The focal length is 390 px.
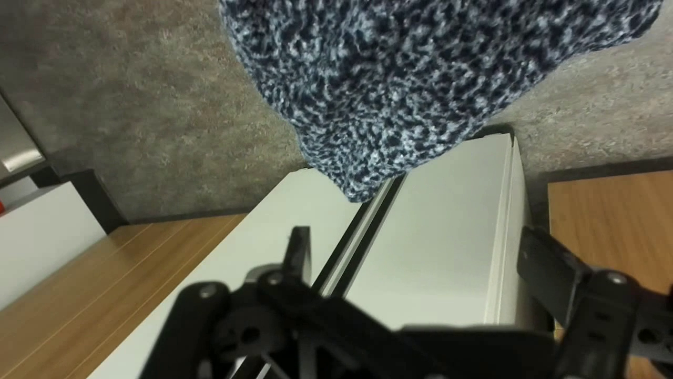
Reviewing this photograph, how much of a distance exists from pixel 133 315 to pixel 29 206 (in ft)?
4.60

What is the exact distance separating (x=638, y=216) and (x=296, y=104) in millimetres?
1006

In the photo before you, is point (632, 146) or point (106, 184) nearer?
point (632, 146)

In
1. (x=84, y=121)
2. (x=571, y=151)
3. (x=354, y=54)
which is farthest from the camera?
(x=84, y=121)

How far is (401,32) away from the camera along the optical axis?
24.4 centimetres

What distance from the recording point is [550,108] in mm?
1197

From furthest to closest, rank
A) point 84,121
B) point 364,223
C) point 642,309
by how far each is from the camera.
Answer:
point 84,121
point 364,223
point 642,309

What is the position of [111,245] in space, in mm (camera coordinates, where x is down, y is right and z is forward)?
(316, -1306, 2230)

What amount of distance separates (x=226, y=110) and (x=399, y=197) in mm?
1086

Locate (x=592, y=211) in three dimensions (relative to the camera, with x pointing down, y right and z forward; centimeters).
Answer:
(5.7, 67.9, 102.8)

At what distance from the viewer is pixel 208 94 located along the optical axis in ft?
5.89

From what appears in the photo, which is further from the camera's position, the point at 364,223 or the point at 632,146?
the point at 632,146

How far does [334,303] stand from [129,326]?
1.55m

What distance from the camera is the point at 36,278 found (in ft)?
7.37

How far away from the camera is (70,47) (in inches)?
80.02

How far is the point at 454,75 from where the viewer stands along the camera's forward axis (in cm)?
25.2

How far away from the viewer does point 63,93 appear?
2.26 m

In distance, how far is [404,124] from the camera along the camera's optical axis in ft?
0.99

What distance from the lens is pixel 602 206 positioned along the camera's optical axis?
1030 millimetres

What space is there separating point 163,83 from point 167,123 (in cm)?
22.1

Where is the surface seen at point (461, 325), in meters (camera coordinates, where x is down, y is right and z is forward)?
(0.212, 0.194, 0.605)

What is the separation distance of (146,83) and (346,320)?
7.066 feet

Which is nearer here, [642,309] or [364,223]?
[642,309]
